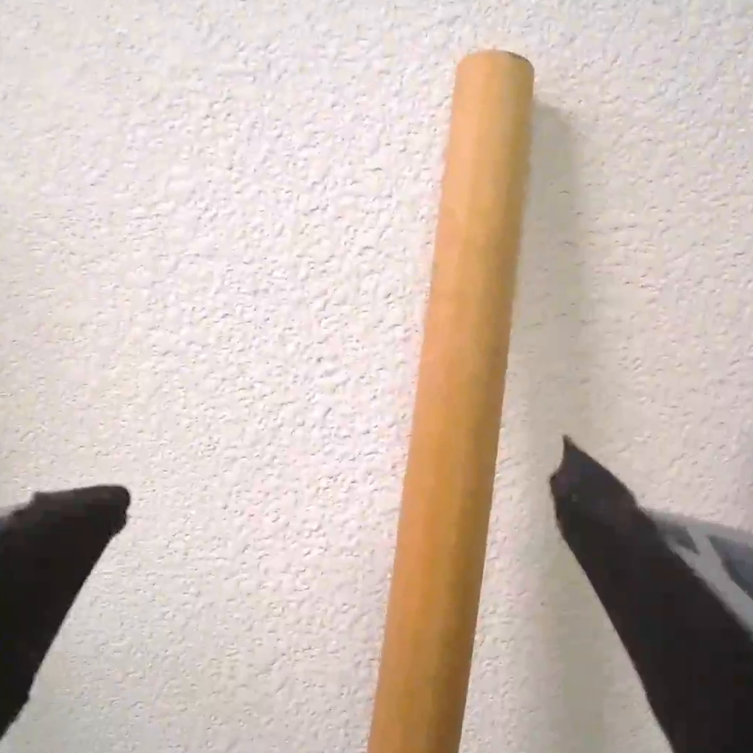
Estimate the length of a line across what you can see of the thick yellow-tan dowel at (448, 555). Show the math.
Real span ≈ 2.9 cm
Opposite edges: (395, 548), (484, 561)
Span in pixels = √((484 − 395)² + (561 − 548)²) = 90 px
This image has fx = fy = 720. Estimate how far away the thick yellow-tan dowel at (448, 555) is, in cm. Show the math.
Distance = focal length × real span / span in pixels = 720 × 2.9 / 90 = 23.2 cm
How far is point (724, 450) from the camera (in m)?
0.269
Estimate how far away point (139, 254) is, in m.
0.326
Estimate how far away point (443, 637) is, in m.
0.225
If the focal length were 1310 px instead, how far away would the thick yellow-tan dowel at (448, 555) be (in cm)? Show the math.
Distance = focal length × real span / span in pixels = 1310 × 2.9 / 90 = 42.2 cm
